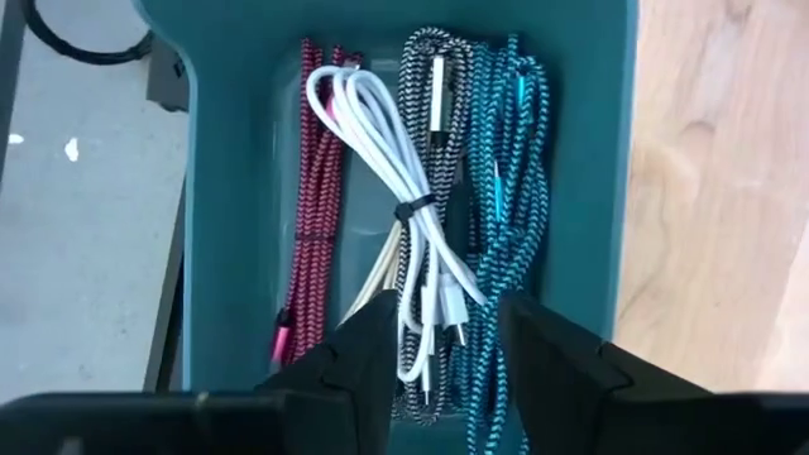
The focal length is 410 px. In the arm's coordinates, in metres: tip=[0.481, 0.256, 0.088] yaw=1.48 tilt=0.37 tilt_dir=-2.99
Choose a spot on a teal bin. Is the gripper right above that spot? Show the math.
Teal bin: pixel (234, 38)
Spot straight below the gripper: (446, 284)
Error right in the image ~ -0.080 m
Error up in the image ~ 0.093 m
Image right, in the arm's axes = (cos(yaw), sin(yaw)) = (cos(1.48), sin(1.48)) = (0.091, 0.996)
Image up, in the arm's axes = (-sin(yaw), cos(yaw)) = (-0.996, 0.091)
Move = error right * image right + error up * image up = -0.080 * (0.091, 0.996) + 0.093 * (-0.996, 0.091) = (-0.100, -0.071) m
Target = tip + move = (0.481, 0.256) + (-0.100, -0.071) = (0.381, 0.185) m
Length of the move = sqrt((-0.100)**2 + (-0.071)**2) = 0.123 m
Lined up (within 0.02 m)? 0.123 >= 0.02, so no
